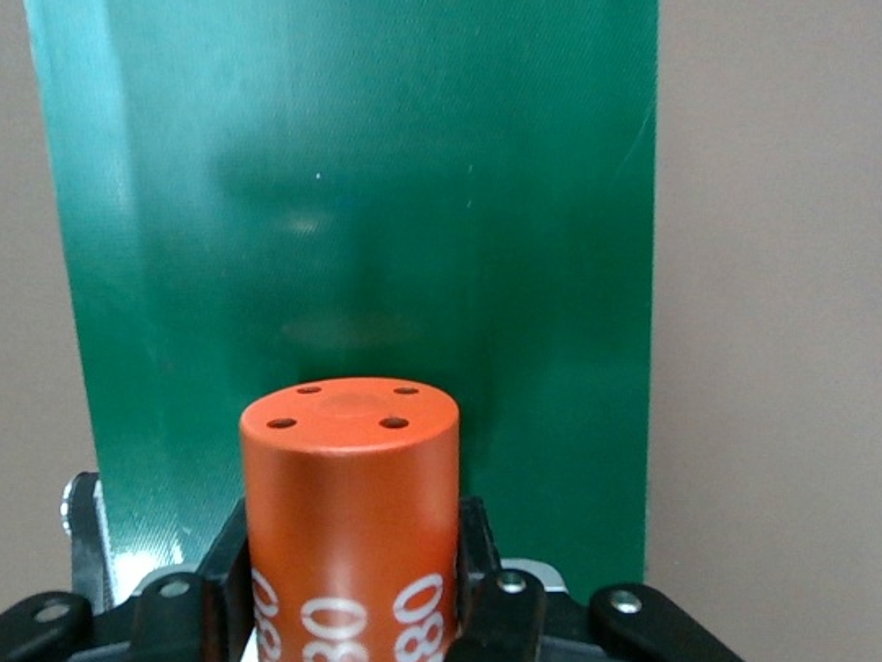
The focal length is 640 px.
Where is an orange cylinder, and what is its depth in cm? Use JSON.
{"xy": [348, 523], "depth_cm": 11.5}
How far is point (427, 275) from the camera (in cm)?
16.0
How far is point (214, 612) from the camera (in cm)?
11.7
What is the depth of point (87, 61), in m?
0.147
